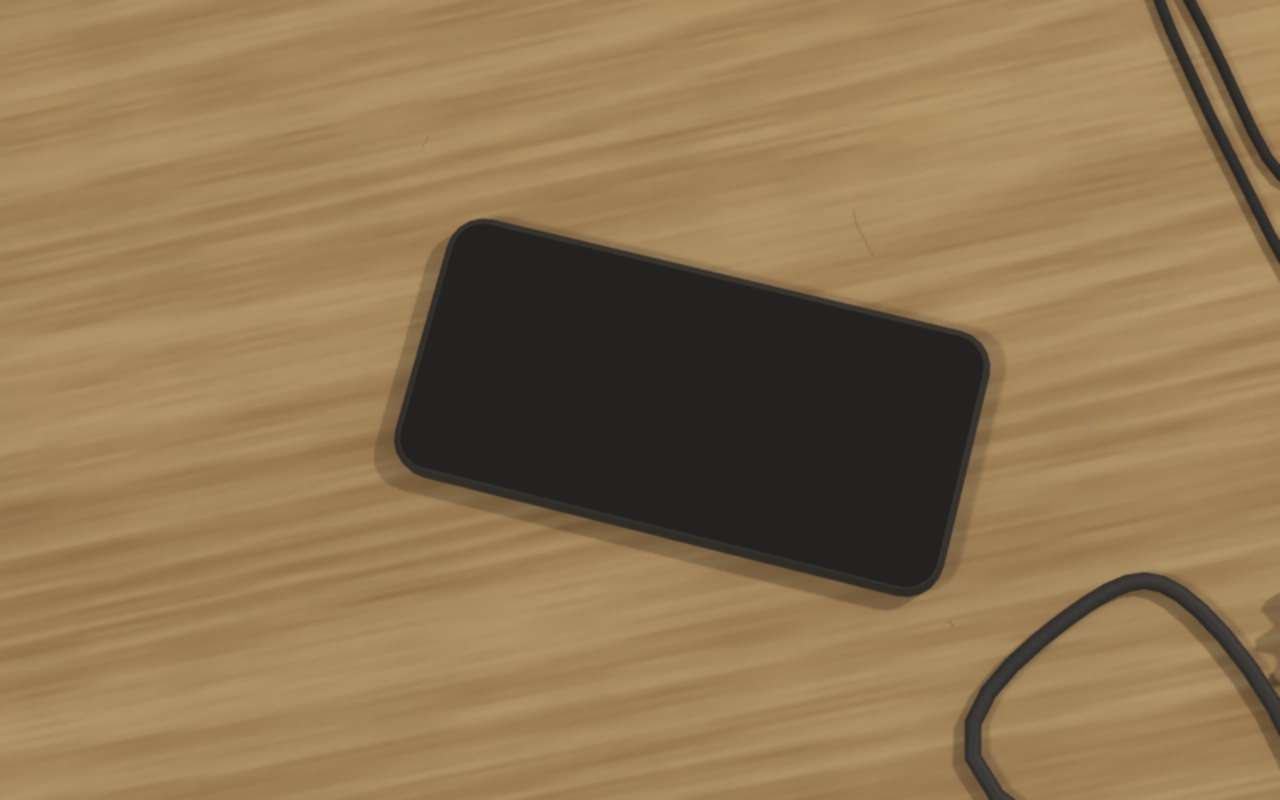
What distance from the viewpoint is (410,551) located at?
67.1 centimetres

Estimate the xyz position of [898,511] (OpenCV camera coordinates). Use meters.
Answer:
(0.071, 0.031, 0.656)

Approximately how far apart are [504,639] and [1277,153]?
0.842ft

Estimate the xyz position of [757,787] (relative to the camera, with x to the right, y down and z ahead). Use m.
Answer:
(0.032, 0.105, 0.652)

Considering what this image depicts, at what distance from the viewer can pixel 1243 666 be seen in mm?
646

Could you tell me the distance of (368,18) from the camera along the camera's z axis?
70.1 centimetres

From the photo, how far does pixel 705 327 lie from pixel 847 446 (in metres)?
0.052

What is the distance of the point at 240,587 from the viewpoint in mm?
672

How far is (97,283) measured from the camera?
2.268 feet

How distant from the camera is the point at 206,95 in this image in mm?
700

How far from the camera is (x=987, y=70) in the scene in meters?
0.687

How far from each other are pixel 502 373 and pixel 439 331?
22mm

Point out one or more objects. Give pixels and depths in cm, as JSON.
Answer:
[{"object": "phone", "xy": [694, 406], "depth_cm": 66.5}]

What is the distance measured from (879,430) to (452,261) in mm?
129

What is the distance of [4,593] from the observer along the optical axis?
0.676 m
